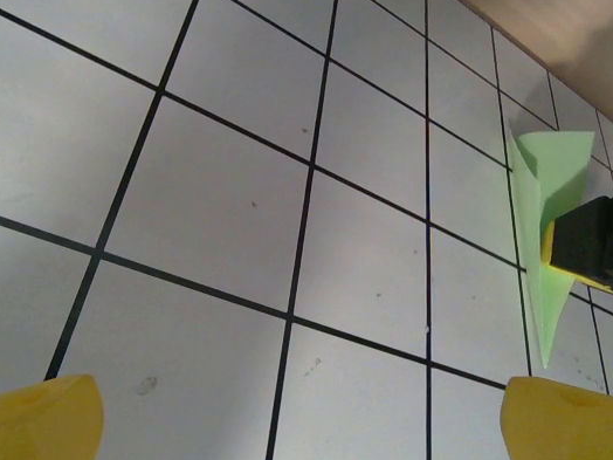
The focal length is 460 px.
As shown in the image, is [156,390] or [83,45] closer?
[156,390]

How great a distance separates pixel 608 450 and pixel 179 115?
23.5 cm

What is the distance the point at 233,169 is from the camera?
0.843 ft

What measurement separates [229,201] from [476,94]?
304 mm

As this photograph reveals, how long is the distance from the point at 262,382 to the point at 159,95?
0.523 feet

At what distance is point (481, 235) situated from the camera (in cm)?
36.2

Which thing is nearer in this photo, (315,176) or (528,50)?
(315,176)

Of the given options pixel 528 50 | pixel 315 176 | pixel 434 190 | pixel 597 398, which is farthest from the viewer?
pixel 528 50

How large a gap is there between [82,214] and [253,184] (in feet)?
0.304

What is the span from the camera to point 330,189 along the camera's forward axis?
0.291 meters

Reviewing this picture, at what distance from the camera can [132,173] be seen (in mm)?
223

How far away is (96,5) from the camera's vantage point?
24.7 cm

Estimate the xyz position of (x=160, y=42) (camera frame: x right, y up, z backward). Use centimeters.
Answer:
(-8.3, 10.7, -26.2)

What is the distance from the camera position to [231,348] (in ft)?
0.715

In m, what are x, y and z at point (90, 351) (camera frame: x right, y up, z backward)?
(-0.088, -0.049, -0.185)

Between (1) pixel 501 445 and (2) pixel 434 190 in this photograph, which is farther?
(2) pixel 434 190

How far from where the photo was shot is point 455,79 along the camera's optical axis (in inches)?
16.96

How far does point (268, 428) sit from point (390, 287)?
0.383 feet

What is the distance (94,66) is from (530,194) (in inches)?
13.56

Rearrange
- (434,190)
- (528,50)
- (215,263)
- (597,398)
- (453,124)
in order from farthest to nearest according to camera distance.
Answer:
(528,50) → (453,124) → (434,190) → (215,263) → (597,398)

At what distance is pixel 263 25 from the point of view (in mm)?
315

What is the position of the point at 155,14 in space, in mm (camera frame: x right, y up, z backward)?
(-89, 126, -267)

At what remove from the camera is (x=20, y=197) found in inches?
7.53
